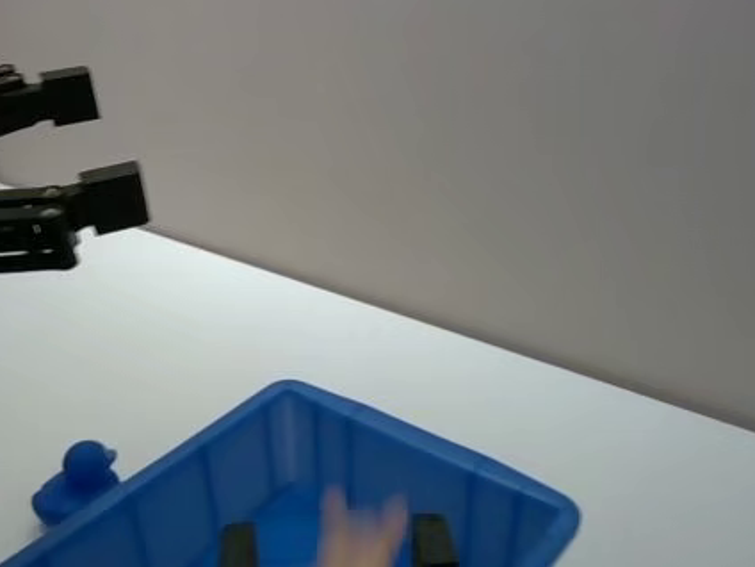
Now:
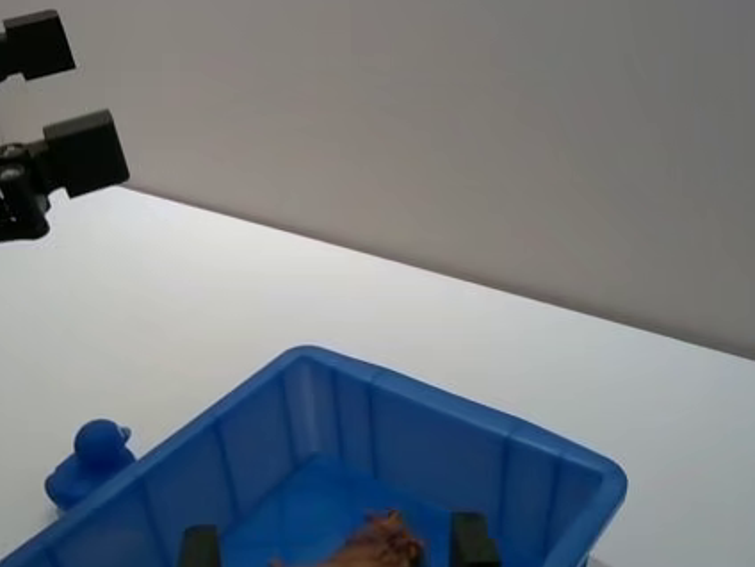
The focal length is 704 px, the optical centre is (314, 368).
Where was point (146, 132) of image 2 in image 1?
[142, 171]
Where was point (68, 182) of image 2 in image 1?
[98, 222]
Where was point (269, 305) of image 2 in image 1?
[254, 341]
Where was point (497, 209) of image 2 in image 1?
[472, 262]
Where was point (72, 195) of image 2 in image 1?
[99, 233]
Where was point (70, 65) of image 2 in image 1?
[94, 115]
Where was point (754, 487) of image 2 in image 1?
[698, 530]
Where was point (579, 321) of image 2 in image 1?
[545, 370]
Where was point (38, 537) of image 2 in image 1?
[32, 546]
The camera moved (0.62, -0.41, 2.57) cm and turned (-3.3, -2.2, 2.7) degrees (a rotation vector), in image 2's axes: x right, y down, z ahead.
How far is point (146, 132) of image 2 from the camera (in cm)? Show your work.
Same point in image 1: (142, 171)
Lens distortion: small
Corrected for the turn = (142, 171) rotated by (3.3, 2.2, -2.7) degrees = (158, 136)
Parallax in x = 158 − 146 = 12 px
Pixels from centre = 158 − 314 = -156 px
Depth = (focal length × move right − pixels from centre × move ahead) ÷ parallax = (704 × 0.62 − (-156) × 2.57) ÷ 12 = (436.48 − (-400.92)) ÷ 12 = 837.4 ÷ 12 = 69.8 cm
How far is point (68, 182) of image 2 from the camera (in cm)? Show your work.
Same point in image 1: (98, 222)
Lens distortion: small
Corrected for the turn = (98, 222) rotated by (3.3, 2.2, -2.7) degrees = (117, 191)
Parallax in x = 117 − 68 = 49 px
Pixels from centre = 117 − 314 = -197 px
Depth = (focal length × move right − pixels from centre × move ahead) ÷ parallax = (704 × 0.62 − (-197) × 2.57) ÷ 49 = (436.48 − (-506.29)) ÷ 49 = 942.77 ÷ 49 = 19.2 cm
